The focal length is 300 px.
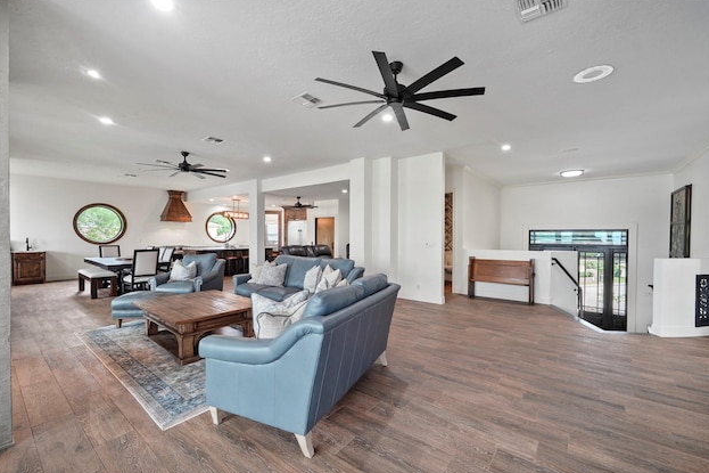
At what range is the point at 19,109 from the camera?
3782 mm

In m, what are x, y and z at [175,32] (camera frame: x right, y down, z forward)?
(-1.35, -1.54, 2.27)

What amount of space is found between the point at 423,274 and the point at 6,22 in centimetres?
576

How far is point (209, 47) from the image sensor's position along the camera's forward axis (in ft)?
8.03

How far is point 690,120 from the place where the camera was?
3828mm

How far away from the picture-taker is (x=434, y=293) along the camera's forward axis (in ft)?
18.9

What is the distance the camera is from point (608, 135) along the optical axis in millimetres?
4422

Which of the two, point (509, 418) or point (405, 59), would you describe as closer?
point (509, 418)

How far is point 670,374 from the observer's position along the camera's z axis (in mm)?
2797

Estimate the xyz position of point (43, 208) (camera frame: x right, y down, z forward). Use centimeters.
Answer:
(-847, -78, 817)

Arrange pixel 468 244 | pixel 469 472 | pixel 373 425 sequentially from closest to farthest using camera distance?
pixel 469 472 < pixel 373 425 < pixel 468 244

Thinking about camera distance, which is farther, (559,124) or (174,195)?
(174,195)

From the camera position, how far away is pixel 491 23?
6.99ft

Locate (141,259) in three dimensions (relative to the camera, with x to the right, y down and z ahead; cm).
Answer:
(-408, 44, 572)

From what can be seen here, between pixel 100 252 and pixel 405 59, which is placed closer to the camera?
pixel 405 59

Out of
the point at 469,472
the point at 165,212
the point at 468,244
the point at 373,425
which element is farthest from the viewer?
the point at 165,212

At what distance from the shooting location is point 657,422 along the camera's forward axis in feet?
6.85

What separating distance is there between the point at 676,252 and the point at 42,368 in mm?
10226

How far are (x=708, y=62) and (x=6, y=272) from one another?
5495 millimetres

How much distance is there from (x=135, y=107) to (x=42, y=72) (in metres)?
0.85

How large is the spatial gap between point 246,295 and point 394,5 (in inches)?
177

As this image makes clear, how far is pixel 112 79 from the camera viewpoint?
2981 mm

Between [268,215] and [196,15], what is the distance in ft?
38.5
